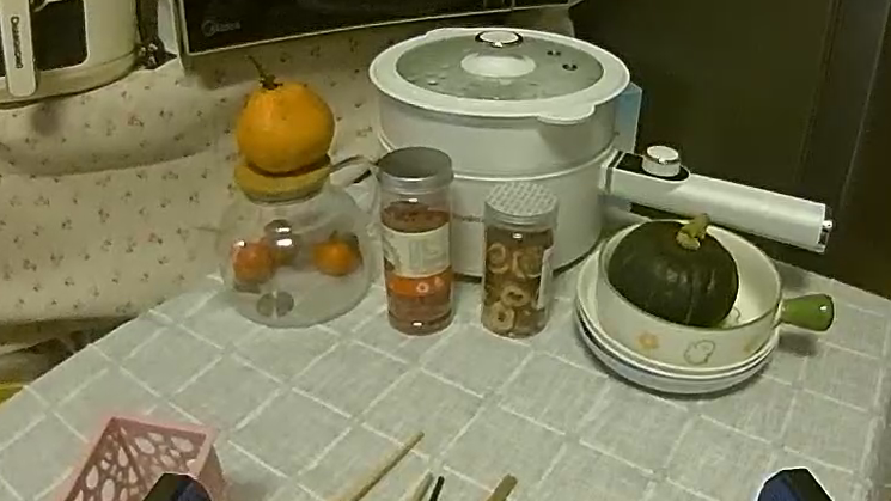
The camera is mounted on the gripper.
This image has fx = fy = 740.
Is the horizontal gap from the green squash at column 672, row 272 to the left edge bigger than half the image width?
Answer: yes
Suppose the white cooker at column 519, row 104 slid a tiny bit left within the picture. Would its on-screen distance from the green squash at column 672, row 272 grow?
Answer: yes
